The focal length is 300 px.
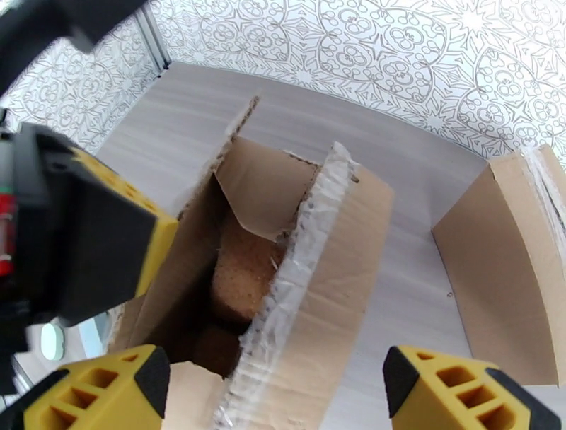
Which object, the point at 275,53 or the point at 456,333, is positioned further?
the point at 275,53

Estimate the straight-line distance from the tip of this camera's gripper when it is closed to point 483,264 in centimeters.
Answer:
25.8

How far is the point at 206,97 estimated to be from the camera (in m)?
0.49

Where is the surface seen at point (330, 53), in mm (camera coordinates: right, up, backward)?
(83, 263, -420)

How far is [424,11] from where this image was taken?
0.28 meters

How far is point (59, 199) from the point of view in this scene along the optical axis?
0.217 ft

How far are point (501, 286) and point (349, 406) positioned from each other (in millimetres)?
210

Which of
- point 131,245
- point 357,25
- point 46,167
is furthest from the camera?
point 357,25

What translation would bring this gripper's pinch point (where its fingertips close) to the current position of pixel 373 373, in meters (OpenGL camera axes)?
(0.106, -0.131, -0.202)

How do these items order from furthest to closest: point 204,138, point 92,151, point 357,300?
point 92,151
point 204,138
point 357,300

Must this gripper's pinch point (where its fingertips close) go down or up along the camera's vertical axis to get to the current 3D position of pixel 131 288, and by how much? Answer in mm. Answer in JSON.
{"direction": "up", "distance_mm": 21}

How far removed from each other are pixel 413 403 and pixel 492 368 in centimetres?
2.6

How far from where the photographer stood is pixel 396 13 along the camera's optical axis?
30.1cm

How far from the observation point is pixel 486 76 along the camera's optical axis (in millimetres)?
300

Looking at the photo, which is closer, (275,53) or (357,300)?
(357,300)

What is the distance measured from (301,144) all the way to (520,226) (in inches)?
12.61

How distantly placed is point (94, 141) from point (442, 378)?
2.198ft

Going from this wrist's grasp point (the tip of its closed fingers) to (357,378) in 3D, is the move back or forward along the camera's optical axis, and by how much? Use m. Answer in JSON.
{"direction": "forward", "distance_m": 0.201}

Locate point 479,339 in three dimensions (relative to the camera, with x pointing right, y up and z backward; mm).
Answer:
(236, -145, -262)

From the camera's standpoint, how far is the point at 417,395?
0.212 ft

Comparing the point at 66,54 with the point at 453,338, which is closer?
the point at 453,338

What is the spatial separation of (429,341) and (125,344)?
0.32 meters

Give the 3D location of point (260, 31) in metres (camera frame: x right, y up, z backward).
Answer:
(-0.033, 0.318, -0.435)

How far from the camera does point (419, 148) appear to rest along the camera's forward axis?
0.41 meters

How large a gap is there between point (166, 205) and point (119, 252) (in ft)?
1.10

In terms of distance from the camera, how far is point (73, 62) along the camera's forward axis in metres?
0.38

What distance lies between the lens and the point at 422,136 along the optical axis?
1.381 ft
